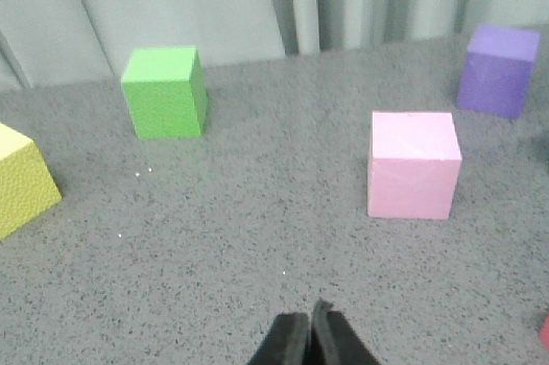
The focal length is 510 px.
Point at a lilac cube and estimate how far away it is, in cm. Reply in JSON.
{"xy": [501, 51], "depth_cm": 46.8}
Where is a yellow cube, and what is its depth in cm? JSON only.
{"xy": [14, 185], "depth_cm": 39.0}
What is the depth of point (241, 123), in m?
0.507
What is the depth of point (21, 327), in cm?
34.0
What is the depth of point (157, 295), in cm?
35.6
